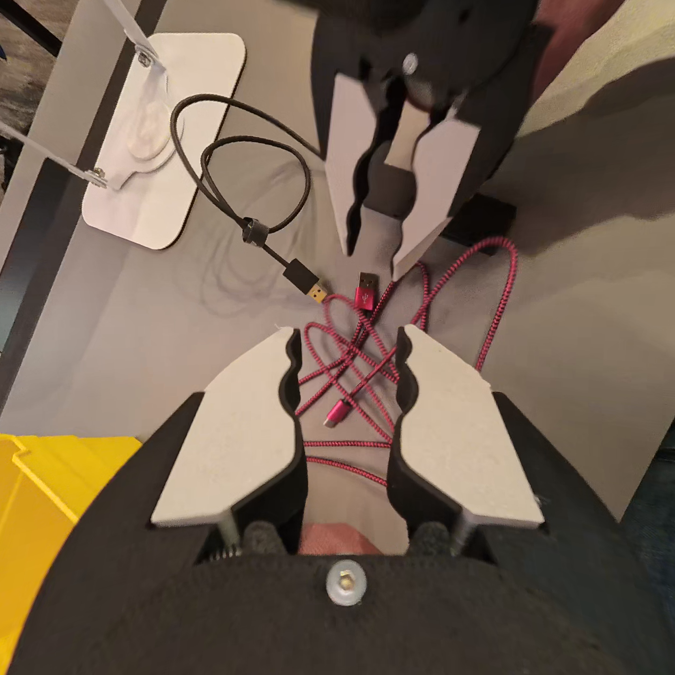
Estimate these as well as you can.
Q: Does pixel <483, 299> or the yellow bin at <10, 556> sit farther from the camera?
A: yellow bin at <10, 556>
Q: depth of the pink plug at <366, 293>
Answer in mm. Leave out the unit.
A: 241
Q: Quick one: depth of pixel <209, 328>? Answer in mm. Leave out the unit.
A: 306
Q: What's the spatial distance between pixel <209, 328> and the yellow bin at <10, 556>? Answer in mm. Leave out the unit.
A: 242
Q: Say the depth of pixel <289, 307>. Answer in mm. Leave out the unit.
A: 276
